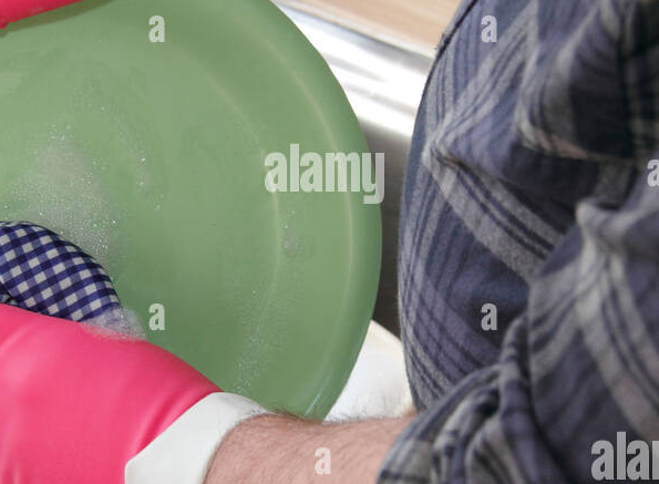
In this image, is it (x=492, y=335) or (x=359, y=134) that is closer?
(x=492, y=335)

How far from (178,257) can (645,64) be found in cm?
44

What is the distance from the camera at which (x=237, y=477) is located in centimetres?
56

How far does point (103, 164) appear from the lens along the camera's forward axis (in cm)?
79

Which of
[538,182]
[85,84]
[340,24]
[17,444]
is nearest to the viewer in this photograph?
[538,182]

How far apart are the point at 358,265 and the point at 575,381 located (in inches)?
15.0

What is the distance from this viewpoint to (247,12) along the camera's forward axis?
0.74 metres

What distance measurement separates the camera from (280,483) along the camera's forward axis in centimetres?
53

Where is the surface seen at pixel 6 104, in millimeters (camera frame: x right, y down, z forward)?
(-194, -82, 753)

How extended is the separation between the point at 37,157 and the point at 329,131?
0.18 metres

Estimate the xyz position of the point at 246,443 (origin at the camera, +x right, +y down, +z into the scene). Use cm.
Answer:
(-4, 9, 58)

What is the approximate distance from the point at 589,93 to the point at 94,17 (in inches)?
16.5

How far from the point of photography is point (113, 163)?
786 mm

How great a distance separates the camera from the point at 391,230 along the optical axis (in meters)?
1.03

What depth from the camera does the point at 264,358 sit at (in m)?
0.80

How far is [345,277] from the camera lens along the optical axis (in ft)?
2.54

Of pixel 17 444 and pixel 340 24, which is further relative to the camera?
pixel 340 24

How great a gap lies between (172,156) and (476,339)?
303mm

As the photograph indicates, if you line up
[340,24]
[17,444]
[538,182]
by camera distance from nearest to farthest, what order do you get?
[538,182] → [17,444] → [340,24]

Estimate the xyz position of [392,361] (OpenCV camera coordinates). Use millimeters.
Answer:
(49, 93, 977)

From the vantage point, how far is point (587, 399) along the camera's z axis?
396 millimetres

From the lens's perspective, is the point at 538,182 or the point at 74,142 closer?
the point at 538,182

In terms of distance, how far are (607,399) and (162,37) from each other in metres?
0.45
